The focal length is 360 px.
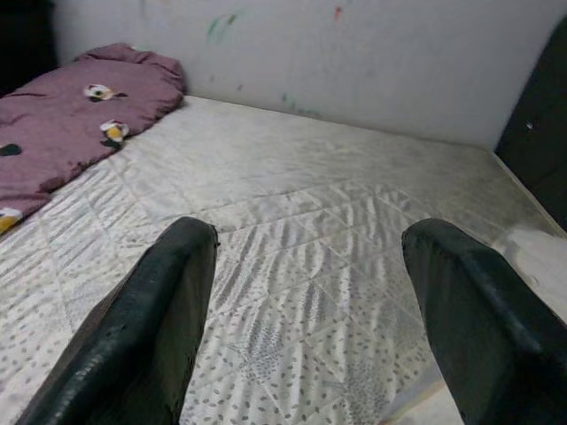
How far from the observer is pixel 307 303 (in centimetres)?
60.7

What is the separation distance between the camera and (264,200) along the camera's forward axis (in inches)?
33.60

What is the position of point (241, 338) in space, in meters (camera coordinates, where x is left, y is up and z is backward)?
(0.063, -0.189, -0.531)

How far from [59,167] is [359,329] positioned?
73.2 centimetres

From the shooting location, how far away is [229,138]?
44.35 inches

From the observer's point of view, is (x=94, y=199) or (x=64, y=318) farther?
(x=94, y=199)

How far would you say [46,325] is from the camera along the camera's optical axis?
509 millimetres

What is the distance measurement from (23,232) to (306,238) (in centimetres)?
53.2

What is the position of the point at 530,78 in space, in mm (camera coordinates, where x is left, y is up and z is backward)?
(-804, 431, -1187)

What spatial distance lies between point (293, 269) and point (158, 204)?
33.4 cm

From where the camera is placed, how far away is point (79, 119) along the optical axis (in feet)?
3.343

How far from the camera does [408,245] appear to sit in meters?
0.103

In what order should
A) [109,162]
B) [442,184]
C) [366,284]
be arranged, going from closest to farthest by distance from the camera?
[366,284] < [109,162] < [442,184]

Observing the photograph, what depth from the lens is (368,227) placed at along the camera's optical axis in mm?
820

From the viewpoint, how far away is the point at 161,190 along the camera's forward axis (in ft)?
2.732

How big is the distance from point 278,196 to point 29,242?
507mm

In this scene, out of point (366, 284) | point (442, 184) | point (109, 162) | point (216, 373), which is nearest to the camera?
point (216, 373)

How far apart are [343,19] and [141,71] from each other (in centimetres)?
73.1

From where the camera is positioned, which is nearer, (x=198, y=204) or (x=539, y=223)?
(x=198, y=204)

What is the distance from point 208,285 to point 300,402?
17.03 inches

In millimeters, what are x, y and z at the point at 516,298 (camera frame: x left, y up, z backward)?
(-41, -16, -64)

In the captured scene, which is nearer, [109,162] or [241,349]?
[241,349]

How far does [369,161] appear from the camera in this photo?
1119 millimetres
